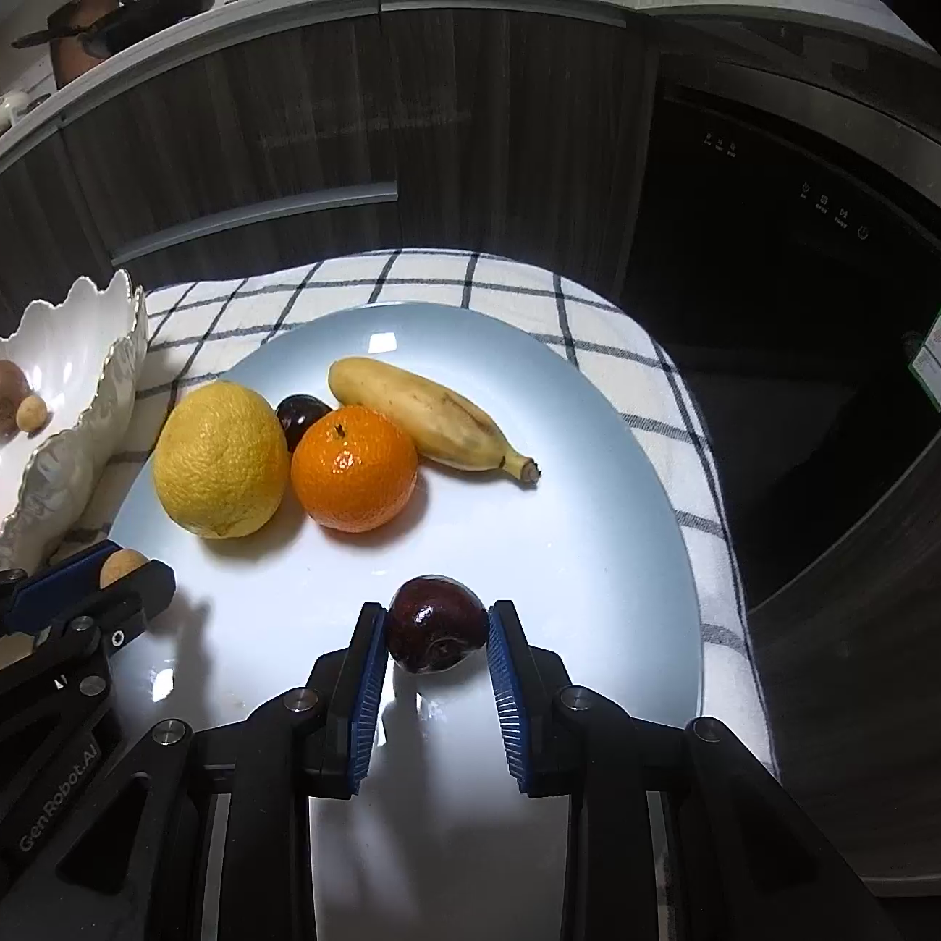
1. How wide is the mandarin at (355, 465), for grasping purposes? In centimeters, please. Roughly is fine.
4 cm
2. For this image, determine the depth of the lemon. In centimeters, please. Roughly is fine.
14 cm
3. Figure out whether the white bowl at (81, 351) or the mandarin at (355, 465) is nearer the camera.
The mandarin
